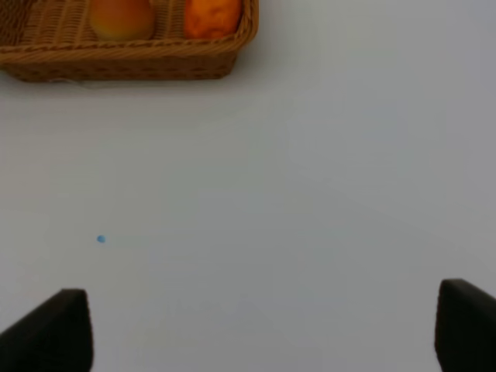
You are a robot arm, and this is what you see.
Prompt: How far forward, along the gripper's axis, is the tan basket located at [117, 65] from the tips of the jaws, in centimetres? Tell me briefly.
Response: 36.9 centimeters along the approach axis.

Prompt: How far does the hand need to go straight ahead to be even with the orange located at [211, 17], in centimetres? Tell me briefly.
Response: That'd be 37.3 centimeters.

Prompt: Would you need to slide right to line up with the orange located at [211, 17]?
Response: no

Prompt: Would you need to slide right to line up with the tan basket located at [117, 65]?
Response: no

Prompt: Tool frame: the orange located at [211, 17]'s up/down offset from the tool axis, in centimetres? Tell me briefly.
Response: Around 5.4 centimeters up, I think.

